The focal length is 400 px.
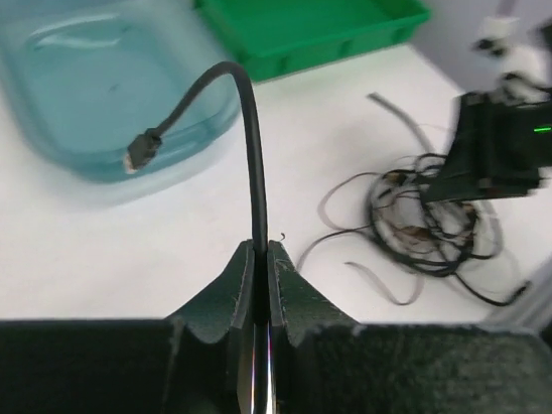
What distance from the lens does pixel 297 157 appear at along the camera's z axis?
1.773 ft

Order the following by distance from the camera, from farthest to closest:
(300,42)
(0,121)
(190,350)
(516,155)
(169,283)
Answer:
(300,42)
(0,121)
(169,283)
(516,155)
(190,350)

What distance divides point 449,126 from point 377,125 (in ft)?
0.426

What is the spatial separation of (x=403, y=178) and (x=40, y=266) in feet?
1.483

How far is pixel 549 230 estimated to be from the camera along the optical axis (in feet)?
1.847

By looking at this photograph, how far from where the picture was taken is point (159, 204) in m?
0.461

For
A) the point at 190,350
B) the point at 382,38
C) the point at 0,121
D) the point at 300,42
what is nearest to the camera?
the point at 190,350

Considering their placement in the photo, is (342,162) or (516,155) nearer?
(516,155)

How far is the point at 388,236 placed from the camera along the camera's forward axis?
50.1 centimetres

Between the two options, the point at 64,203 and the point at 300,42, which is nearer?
the point at 64,203

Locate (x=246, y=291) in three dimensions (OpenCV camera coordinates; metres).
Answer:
(-0.007, 0.020, 0.096)

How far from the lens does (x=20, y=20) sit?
53.5 centimetres

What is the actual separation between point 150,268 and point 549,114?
39.8 centimetres

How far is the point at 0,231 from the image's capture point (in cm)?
40.8

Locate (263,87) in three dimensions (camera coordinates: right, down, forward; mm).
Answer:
(-19, -183, 601)

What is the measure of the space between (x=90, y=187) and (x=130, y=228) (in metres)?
0.072

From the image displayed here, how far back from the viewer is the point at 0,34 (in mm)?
482

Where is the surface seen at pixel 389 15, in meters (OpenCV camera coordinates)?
(0.220, -0.371, 0.764)

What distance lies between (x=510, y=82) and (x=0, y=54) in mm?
537

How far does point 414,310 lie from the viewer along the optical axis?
1.492ft

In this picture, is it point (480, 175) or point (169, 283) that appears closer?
point (480, 175)

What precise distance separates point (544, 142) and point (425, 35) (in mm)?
526

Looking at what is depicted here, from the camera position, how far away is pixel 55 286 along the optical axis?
0.390 meters
